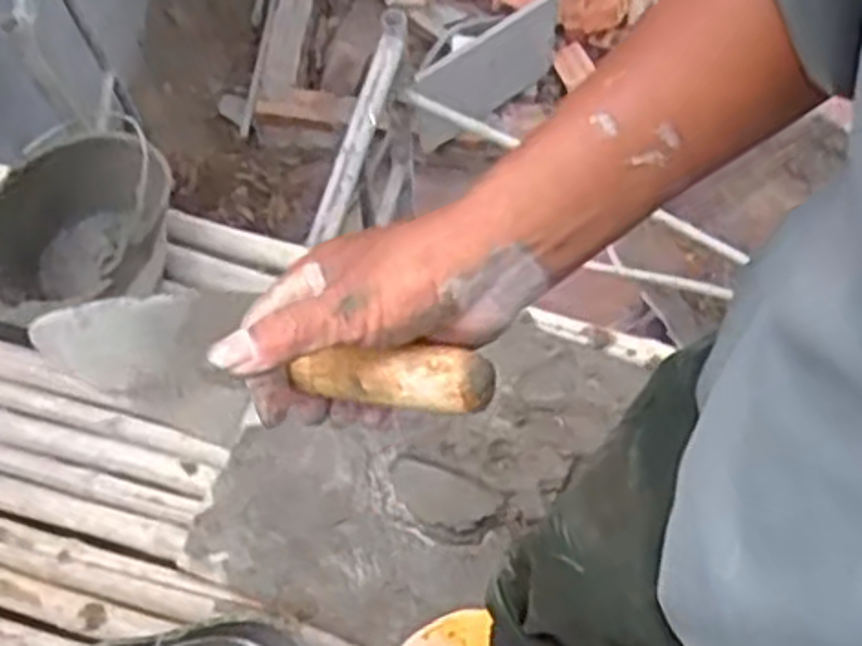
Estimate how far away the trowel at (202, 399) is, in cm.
56.1
